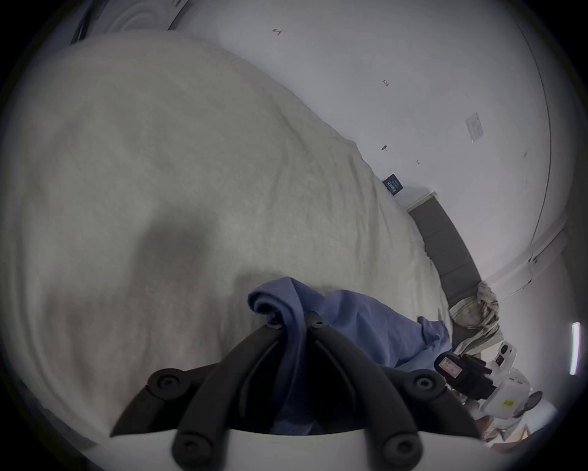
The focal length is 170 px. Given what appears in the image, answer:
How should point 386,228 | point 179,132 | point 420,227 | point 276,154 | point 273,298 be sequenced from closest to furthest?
1. point 273,298
2. point 179,132
3. point 276,154
4. point 386,228
5. point 420,227

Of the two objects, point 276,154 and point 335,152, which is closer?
point 276,154

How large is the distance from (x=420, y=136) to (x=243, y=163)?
129.0 centimetres

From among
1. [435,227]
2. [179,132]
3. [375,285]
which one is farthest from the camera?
[435,227]

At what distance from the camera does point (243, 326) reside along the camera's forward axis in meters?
0.099

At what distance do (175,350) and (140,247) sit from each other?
61 millimetres

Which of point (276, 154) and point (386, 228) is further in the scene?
point (386, 228)

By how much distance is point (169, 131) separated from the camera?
0.388 feet

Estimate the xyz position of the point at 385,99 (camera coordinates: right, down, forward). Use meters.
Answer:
(0.541, -0.810, 0.734)

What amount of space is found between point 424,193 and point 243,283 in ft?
5.304

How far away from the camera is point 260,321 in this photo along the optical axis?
0.356 ft

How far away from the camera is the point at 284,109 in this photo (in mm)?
368

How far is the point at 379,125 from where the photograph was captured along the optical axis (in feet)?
2.851

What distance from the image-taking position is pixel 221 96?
0.673 feet

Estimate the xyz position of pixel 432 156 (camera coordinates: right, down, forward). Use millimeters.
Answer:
(1027, -591, 941)

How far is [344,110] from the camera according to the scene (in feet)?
2.728

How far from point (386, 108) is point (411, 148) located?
0.347m

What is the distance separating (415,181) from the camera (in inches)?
44.32

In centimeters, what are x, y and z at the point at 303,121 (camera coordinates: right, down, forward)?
(2.6, -32.3, 42.4)

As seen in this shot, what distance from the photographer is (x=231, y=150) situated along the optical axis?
16.7 cm

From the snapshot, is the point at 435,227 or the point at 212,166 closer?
the point at 212,166

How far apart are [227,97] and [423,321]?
64.3cm

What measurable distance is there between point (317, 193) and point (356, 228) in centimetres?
10.0
